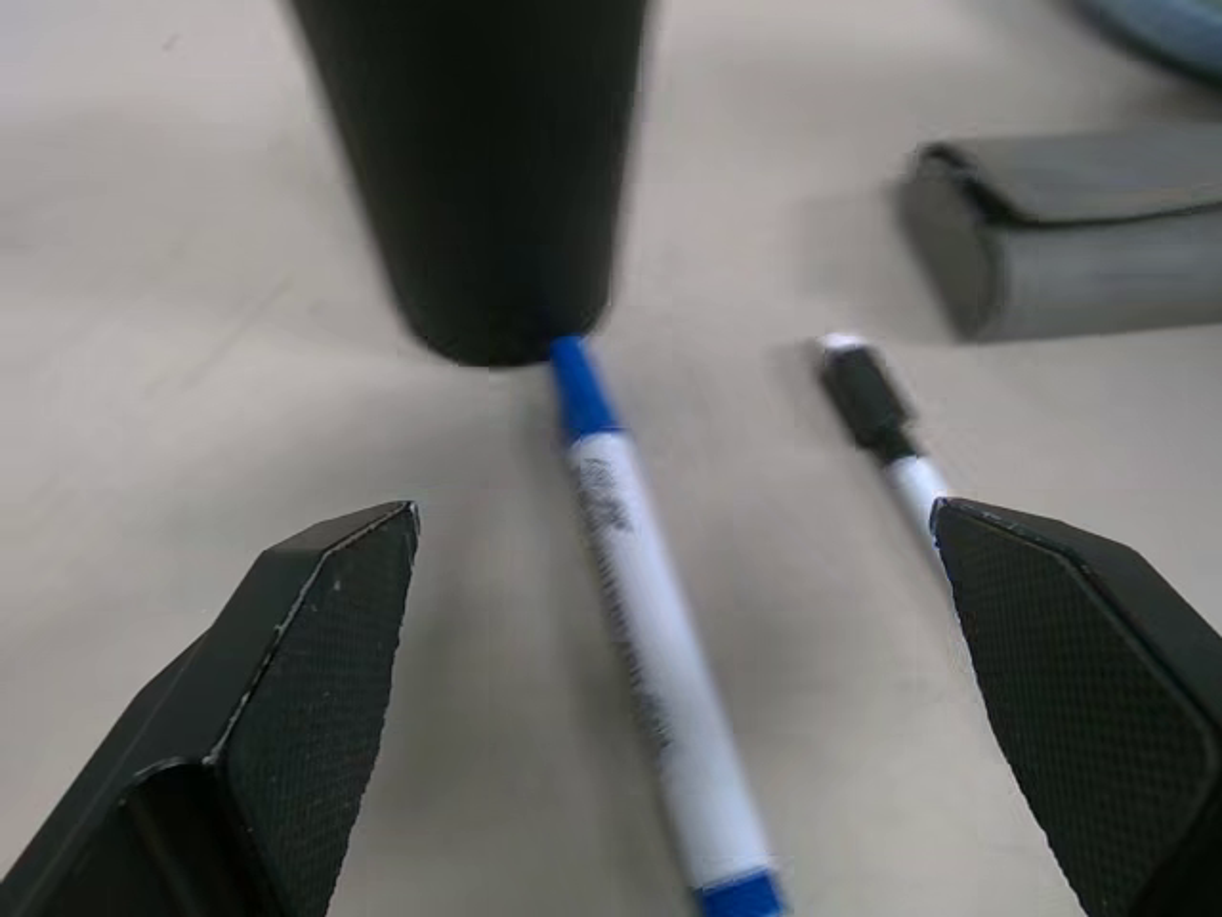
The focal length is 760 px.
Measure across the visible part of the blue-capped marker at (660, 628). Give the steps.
Actual size ≈ 1.3 cm
Edges: (620, 641), (687, 621)
Size in pixels = √((687 - 620)² + (641 - 621)²) = 70 px
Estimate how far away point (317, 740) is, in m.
0.070
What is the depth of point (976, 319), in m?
0.193
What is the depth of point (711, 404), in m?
0.183
